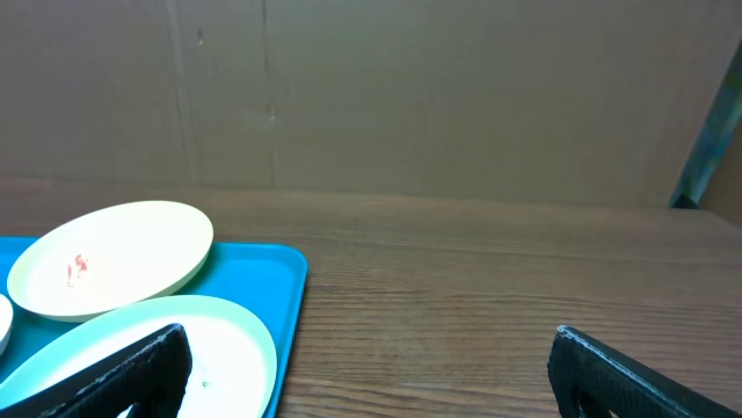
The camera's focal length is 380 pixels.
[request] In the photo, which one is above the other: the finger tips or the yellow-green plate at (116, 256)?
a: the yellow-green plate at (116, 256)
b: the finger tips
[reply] a: the yellow-green plate at (116, 256)
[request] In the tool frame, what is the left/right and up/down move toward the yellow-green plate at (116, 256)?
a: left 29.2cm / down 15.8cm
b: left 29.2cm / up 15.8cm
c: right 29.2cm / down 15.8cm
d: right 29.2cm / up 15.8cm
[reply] a: left 29.2cm / down 15.8cm
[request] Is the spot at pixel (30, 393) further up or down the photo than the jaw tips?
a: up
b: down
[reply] b: down
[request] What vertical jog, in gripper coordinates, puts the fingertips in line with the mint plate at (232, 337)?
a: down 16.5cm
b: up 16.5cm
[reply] a: down 16.5cm
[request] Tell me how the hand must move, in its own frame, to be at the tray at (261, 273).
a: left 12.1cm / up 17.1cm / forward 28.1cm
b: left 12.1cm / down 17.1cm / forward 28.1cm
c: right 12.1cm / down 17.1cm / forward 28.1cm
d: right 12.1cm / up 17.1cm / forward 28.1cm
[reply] b: left 12.1cm / down 17.1cm / forward 28.1cm
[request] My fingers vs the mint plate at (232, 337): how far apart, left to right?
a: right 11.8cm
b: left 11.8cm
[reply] b: left 11.8cm
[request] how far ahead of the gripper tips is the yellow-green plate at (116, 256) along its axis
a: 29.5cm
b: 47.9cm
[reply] a: 29.5cm
